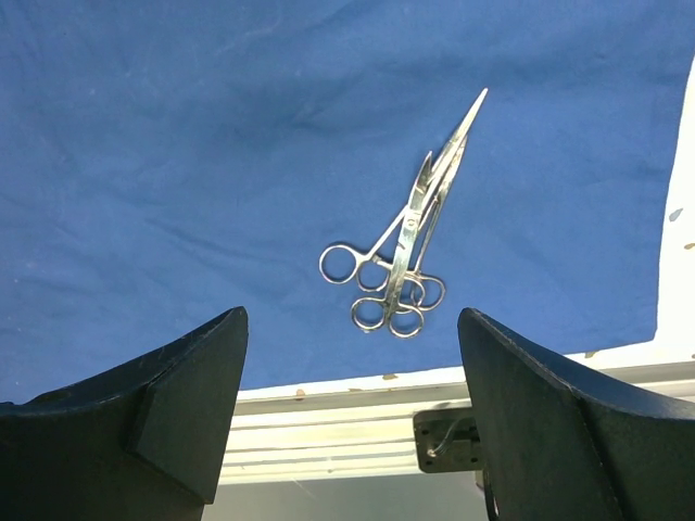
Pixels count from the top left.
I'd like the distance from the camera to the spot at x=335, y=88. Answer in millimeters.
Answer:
244 mm
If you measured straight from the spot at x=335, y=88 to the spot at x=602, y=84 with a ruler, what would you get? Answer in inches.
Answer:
5.9 in
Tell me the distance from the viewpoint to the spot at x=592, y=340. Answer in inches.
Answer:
12.3 in
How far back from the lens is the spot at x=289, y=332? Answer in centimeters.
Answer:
33.1 cm
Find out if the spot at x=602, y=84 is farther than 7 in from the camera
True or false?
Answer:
True
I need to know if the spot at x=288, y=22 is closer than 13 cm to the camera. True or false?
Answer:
False
